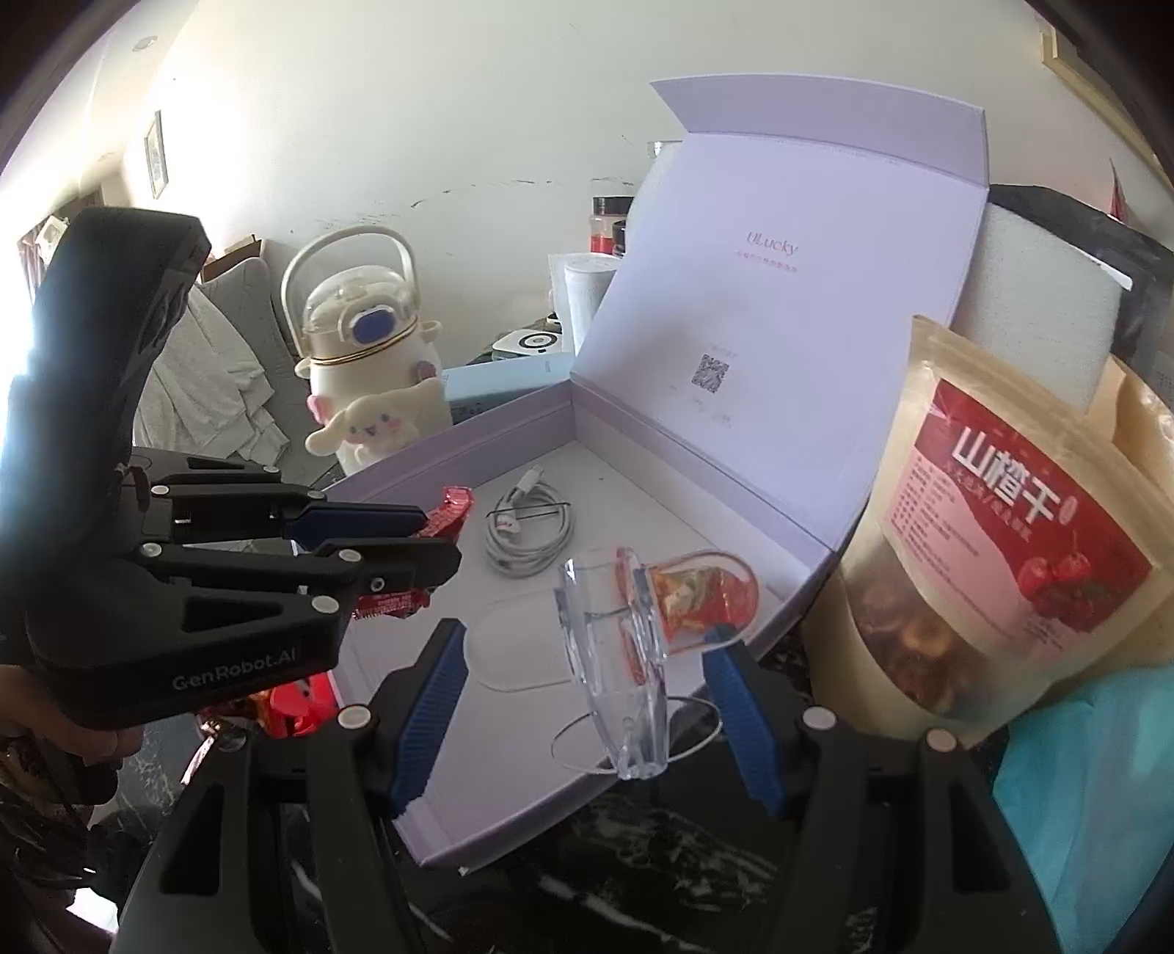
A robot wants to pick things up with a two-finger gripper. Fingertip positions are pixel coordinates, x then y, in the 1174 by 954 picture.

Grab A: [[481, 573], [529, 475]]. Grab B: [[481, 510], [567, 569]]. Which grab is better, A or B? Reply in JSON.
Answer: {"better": "B", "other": "blocked"}

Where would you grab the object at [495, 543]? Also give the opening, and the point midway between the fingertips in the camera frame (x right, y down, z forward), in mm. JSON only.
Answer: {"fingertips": [[482, 514], [576, 556]], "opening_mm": 74, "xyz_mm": [-37, 16, 284]}

